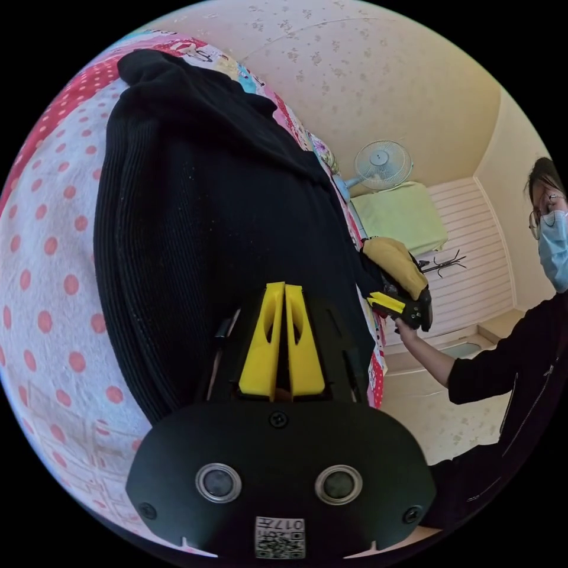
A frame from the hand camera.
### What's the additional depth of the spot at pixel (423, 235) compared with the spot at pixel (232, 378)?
roughly 1.62 m

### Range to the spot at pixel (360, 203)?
roughly 2.00 m

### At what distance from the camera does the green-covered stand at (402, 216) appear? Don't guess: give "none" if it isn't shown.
roughly 1.78 m

